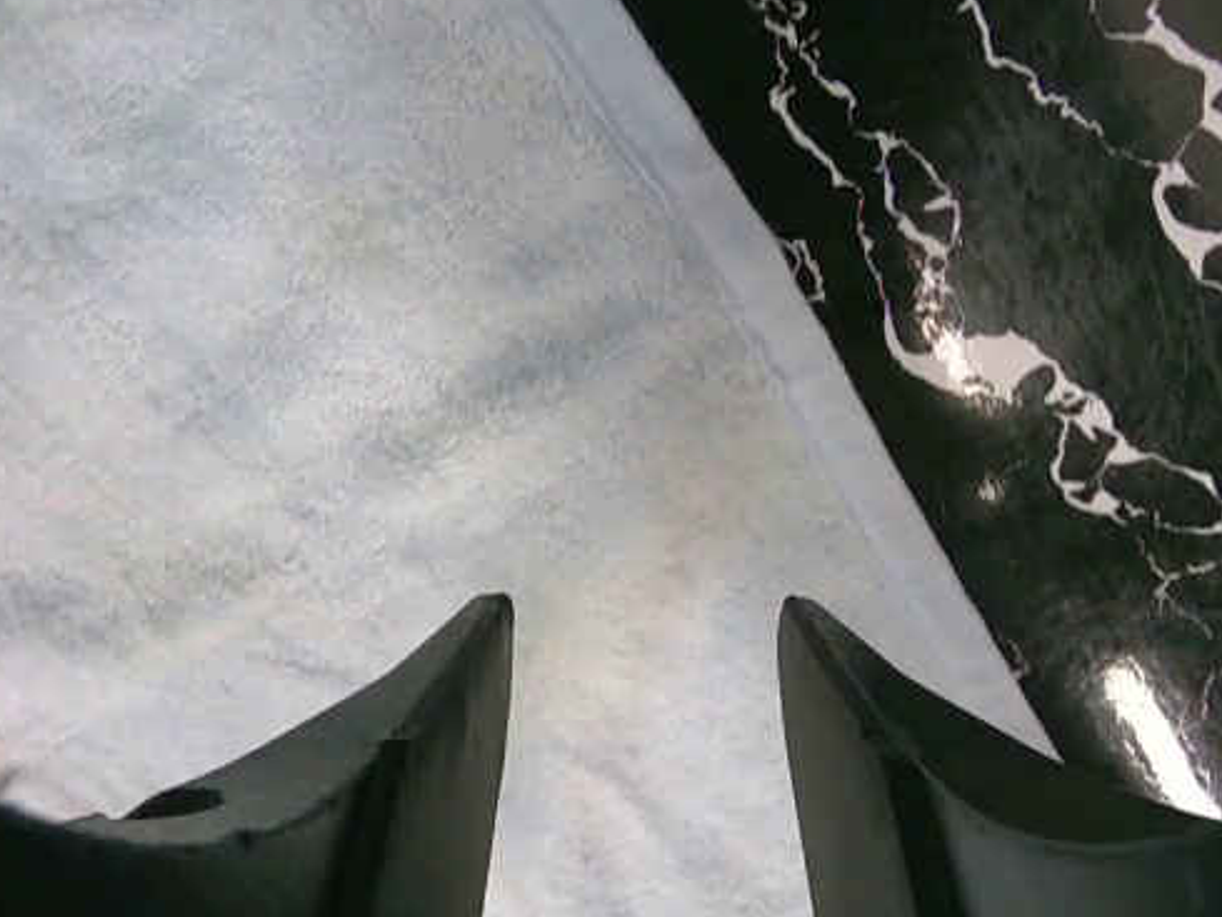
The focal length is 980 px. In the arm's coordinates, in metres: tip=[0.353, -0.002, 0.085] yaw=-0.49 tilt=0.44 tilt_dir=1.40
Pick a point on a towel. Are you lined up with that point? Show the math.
Towel: at (313, 291)
Where the gripper would land: (697, 429)
Error right in the picture ≈ -0.085 m
Error up in the picture ≈ 0.030 m
Picture right, in the arm's axes = (cos(yaw), sin(yaw)) = (cos(-0.49), sin(-0.49)) = (0.882, -0.471)
Picture up, in the arm's axes = (-sin(yaw), cos(yaw)) = (0.471, 0.882)
Move = error right × picture right + error up × picture up = -0.085 × (0.882, -0.471) + 0.030 × (0.471, 0.882) = (-0.061, 0.066) m
New position = tip + move = (0.353, -0.002) + (-0.061, 0.066) = (0.292, 0.064) m
Length of the move = √((-0.061)² + 0.066²) = 0.090 m
Lined up (within 0.02 m)? 0.090 ≥ 0.02, so no
